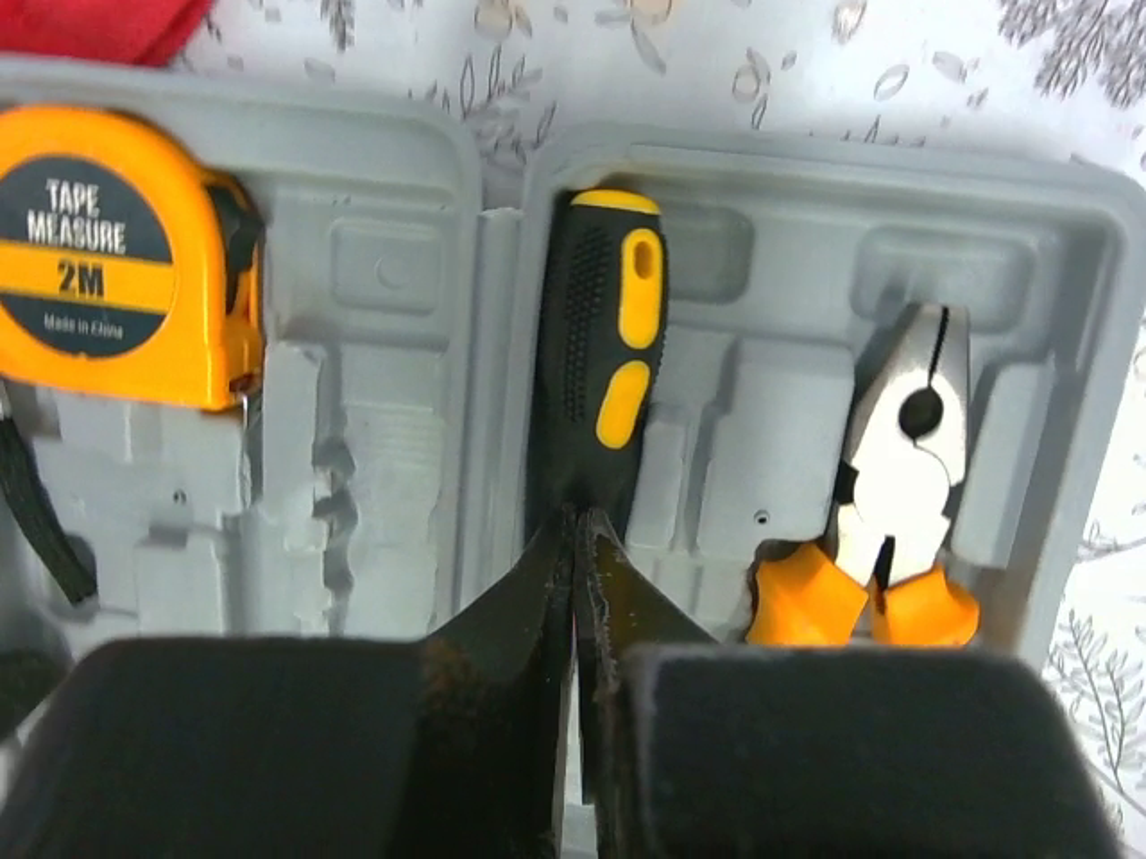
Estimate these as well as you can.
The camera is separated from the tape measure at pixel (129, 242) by 131mm.
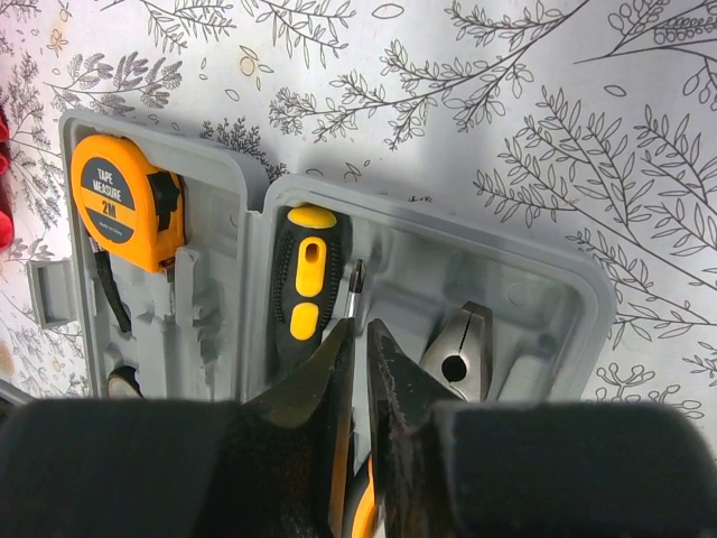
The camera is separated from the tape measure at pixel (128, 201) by 194mm.
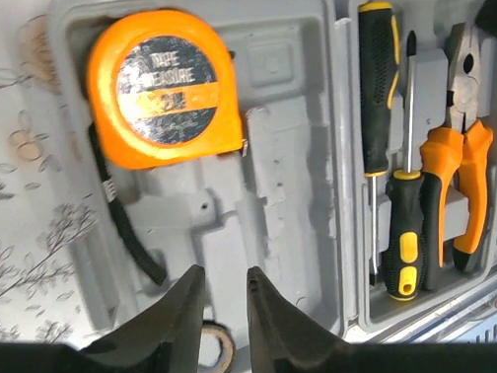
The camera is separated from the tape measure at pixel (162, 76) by 145mm.
